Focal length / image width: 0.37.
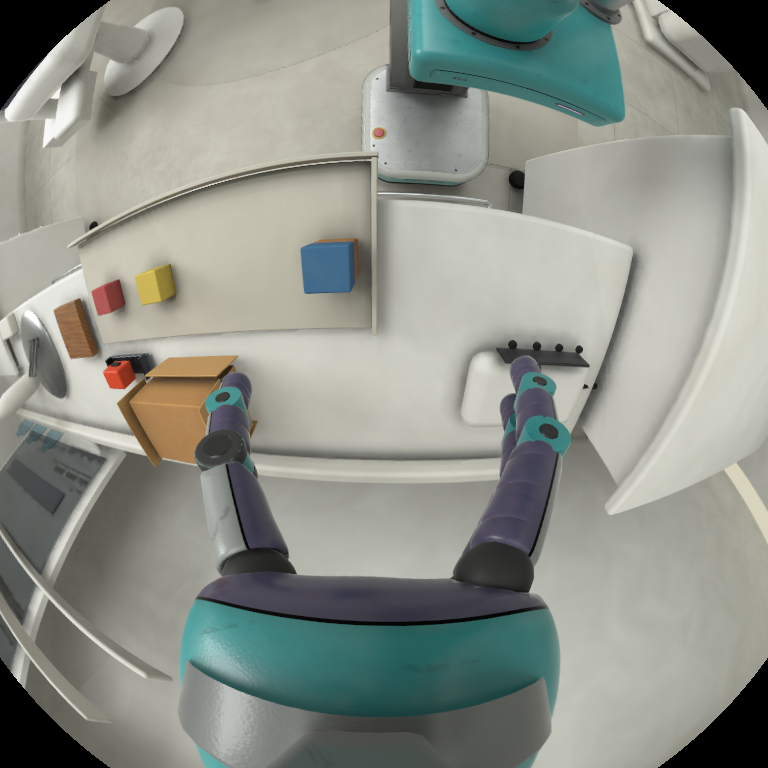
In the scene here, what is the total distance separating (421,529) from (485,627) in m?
1.452

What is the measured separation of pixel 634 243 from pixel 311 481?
171.5 centimetres

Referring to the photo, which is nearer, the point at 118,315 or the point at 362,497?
the point at 118,315

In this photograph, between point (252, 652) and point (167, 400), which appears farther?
point (167, 400)

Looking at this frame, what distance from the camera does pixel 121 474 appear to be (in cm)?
136.9

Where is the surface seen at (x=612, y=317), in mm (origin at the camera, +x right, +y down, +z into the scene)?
(468, -136, 439)

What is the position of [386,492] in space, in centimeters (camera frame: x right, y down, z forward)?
(1.4, 59.6, 148.6)

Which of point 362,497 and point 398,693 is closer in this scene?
point 398,693

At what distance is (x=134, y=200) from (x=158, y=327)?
130.6 centimetres

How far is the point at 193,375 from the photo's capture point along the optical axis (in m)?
0.392

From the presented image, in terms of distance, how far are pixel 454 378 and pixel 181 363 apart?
1.704 ft

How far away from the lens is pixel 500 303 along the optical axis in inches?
17.46

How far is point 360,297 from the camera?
435 mm

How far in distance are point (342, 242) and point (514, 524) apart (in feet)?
1.163

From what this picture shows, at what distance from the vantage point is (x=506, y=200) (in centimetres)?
97.6

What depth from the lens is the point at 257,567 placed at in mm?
47

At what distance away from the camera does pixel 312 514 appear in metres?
1.352

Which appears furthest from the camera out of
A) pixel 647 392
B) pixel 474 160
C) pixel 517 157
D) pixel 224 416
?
pixel 517 157

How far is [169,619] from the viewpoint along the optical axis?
72.1cm

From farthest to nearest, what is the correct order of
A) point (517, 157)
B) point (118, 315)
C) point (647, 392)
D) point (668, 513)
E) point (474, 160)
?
point (668, 513)
point (517, 157)
point (474, 160)
point (118, 315)
point (647, 392)

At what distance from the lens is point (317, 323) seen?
46.0 centimetres

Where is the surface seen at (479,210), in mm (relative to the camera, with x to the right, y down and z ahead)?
(145, -264, 361)

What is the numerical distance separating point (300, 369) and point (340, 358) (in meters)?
0.083
